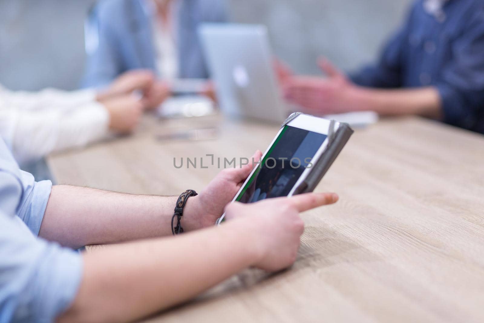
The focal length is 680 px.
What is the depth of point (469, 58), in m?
1.646
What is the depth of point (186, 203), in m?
0.956
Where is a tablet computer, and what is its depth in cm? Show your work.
Position in the image: (295, 159)
Endpoints: (217, 222), (343, 123)
Size in pixels = √((343 - 217)² + (222 - 123)²) = 160 px
Physical size ≈ 20.8 cm
Depth = focal length · physical size / size in pixels = 680 · 20.8 / 160 = 88.4 cm
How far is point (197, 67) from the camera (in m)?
2.153
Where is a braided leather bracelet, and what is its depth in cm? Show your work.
Position in the image: (180, 210)
Endpoints: (173, 235), (188, 189)
Size in pixels = √((188 - 173)² + (235 - 189)²) = 48 px
Physical size ≈ 6.6 cm
Depth = focal length · physical size / size in pixels = 680 · 6.6 / 48 = 93.5 cm
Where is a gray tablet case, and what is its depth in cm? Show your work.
Position in the image: (326, 155)
Endpoints: (303, 192), (340, 123)
Size in pixels = √((340 - 303)² + (192 - 123)²) = 78 px
Physical size ≈ 9.8 cm
Depth = focal length · physical size / size in pixels = 680 · 9.8 / 78 = 85.4 cm
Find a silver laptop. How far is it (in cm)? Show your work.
Position in the image: (243, 71)
Endpoints: (219, 24), (269, 121)
Size in pixels = √((269 - 219)² + (121 - 24)²) = 109 px
Physical size ≈ 25.9 cm
Depth = focal length · physical size / size in pixels = 680 · 25.9 / 109 = 161.6 cm
